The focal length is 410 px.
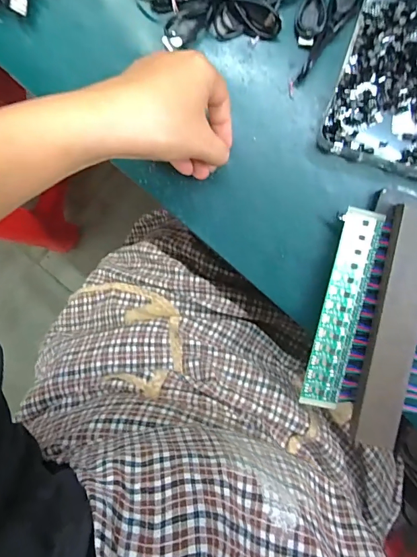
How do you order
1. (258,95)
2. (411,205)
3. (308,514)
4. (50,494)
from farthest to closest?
(258,95), (411,205), (308,514), (50,494)

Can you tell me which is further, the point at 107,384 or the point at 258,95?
the point at 107,384

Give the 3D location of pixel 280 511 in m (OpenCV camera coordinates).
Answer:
(0.044, 0.141, 0.249)

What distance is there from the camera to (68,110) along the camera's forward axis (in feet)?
0.746

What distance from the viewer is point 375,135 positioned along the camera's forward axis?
334 millimetres

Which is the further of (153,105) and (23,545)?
(153,105)

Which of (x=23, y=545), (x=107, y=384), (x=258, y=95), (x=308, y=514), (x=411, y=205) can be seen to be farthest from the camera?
(x=107, y=384)

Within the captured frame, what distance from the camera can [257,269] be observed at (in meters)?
0.352

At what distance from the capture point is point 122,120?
240 mm

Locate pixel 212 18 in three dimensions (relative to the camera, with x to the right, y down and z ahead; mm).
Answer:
(3, -216, 333)

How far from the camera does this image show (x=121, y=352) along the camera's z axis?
0.400 metres

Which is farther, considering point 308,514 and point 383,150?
point 383,150

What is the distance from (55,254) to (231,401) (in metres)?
0.876

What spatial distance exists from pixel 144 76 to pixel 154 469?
0.792 ft

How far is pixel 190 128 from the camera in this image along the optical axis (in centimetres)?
26.9

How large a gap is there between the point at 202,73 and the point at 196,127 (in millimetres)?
35

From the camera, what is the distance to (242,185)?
1.141 feet

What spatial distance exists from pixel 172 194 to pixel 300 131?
0.122m

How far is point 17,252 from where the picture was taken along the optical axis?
1.117 m

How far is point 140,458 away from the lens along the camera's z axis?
0.860 ft

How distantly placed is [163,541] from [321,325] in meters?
0.194

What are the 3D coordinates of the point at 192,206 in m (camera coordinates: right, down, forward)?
(-0.014, -0.062, 0.352)

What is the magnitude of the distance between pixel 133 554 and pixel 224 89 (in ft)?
0.990
